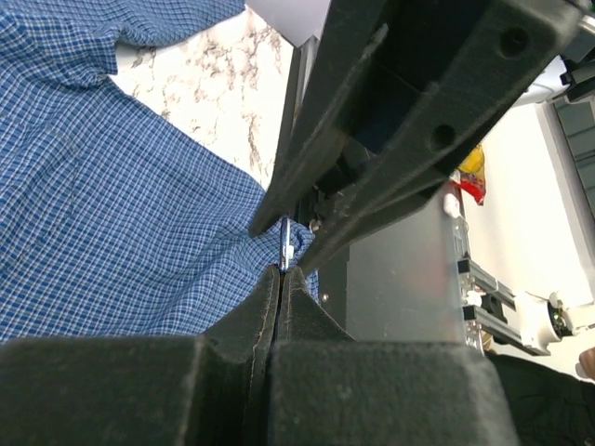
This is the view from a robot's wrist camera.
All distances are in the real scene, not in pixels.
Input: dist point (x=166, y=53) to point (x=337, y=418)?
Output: 497 mm.
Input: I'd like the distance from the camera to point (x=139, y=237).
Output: 343 mm.
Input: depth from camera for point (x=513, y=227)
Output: 2182 mm.
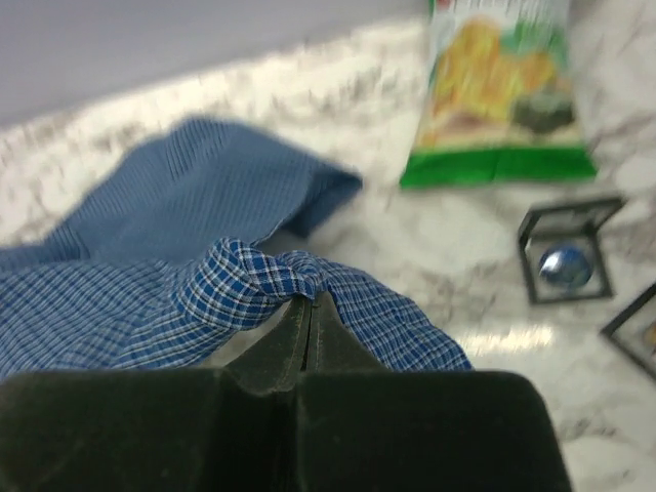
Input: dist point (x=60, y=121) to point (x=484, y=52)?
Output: 654 mm.
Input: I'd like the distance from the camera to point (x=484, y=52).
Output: 378 mm.
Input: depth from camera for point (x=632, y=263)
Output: 365 mm.
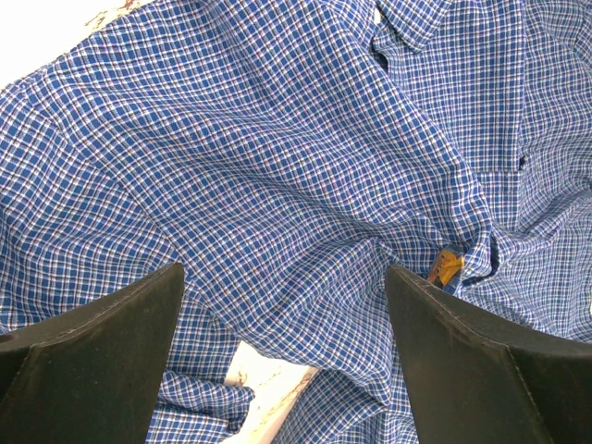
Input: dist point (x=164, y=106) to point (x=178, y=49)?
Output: 42 mm.
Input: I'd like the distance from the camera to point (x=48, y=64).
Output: 197 mm.
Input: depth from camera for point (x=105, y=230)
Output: 217 mm.
